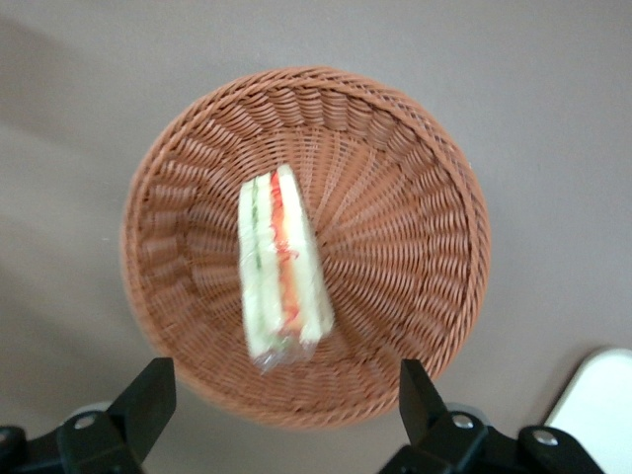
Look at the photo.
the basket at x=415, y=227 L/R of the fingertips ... Right.
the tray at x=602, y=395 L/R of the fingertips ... Right.
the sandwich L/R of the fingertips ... Left.
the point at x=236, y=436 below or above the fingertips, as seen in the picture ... Below.
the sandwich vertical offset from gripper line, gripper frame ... 20 mm up.
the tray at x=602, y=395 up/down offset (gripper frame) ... 129 mm down.
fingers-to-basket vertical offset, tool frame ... 36 mm up.
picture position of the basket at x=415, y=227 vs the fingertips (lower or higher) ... Higher.
